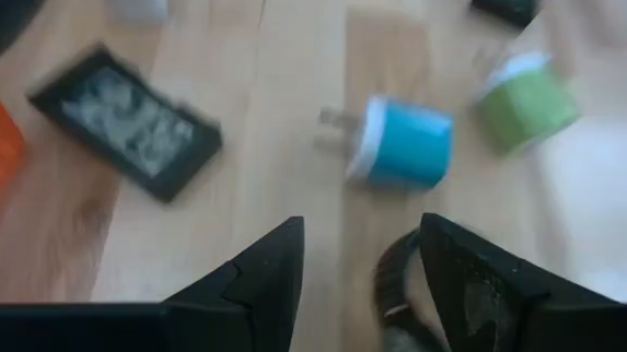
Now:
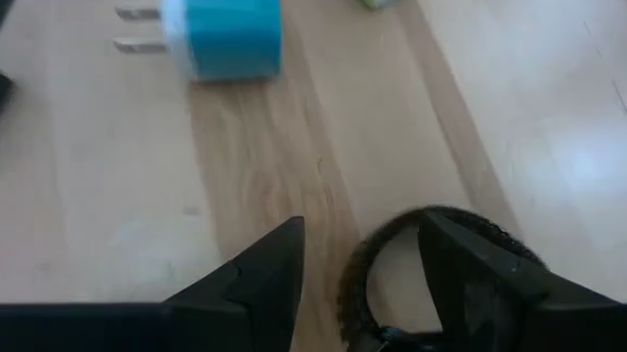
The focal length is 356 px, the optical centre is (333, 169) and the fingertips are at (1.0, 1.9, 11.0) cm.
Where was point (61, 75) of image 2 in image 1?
[259, 149]
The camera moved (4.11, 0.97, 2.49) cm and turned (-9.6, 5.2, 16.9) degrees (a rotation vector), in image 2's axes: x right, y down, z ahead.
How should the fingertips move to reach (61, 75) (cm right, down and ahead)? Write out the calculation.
In image 1: (259, 149)
Lens distortion: small
Without the rotation = (259, 149) rotated by (9.6, -5.2, -16.9) degrees = (211, 116)
Shift in x = 211 - 61 = 150 px
Pixels from centre = 211 - 333 = -122 px
Depth = (focal length × move right - pixels from centre × move ahead) / shift = (356 × 4.11 - (-122) × 2.49) / 150 = (1463.16 - (-303.78)) / 150 = 1766.94 / 150 = 11.8 cm
Right of the camera ≈ -9.2 cm
Down from the camera ≈ -3.1 cm
From the fingertips = (right, down, depth) - fingertips = (-9.2, -3.1, 11.8) - (1.0, 1.9, 11.0) = (-10.2, -5.0, 0.8) cm
Is that point where the fingertips would close? no
